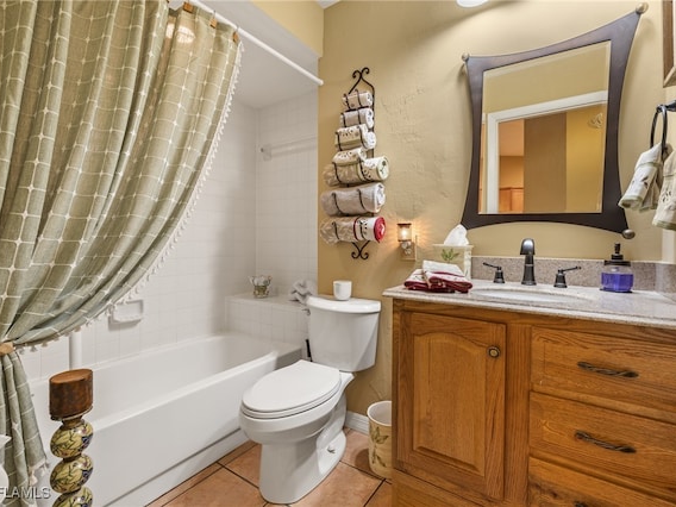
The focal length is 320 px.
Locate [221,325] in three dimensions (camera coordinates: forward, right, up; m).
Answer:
(2.55, -0.92, -0.57)

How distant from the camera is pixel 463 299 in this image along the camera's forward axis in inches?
41.9

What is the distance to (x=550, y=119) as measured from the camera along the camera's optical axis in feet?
4.50

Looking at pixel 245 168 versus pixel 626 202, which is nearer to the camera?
pixel 626 202

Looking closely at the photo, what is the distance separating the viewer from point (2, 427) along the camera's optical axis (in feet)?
2.77

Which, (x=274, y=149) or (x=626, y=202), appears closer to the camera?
(x=626, y=202)

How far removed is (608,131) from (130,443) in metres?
2.33

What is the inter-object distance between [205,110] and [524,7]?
1492mm

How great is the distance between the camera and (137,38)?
1.06m

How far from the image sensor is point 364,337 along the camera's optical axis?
5.60 feet

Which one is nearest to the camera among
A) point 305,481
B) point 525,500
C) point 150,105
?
point 525,500

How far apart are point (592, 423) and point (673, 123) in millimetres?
1106

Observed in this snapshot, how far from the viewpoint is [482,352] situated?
3.35 ft

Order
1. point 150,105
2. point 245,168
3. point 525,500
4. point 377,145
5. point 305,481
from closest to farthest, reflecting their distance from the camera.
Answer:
point 525,500 → point 150,105 → point 305,481 → point 377,145 → point 245,168

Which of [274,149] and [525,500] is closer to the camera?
[525,500]

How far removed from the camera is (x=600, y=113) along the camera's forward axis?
126 centimetres

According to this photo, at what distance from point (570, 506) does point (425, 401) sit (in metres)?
0.48

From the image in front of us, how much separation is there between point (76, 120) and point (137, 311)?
1.45m

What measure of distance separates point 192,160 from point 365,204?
882 mm

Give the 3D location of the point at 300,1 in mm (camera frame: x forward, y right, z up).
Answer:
(1887, -220, 1498)

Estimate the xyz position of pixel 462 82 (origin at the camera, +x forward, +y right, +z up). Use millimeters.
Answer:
(1569, 629, 861)

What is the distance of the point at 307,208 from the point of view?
244cm

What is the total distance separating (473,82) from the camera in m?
1.52
